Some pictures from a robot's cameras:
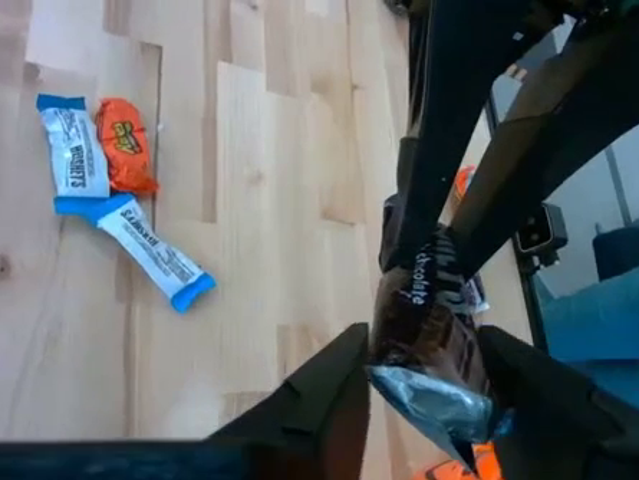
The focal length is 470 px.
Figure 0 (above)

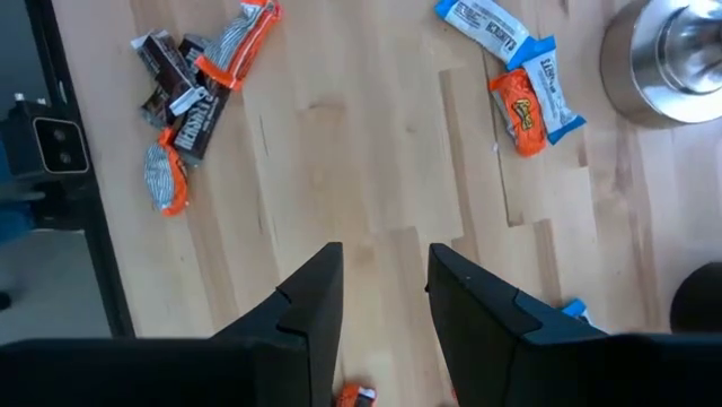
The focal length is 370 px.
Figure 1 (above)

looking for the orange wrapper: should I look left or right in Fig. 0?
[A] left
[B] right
A
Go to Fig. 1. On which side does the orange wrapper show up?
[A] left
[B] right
B
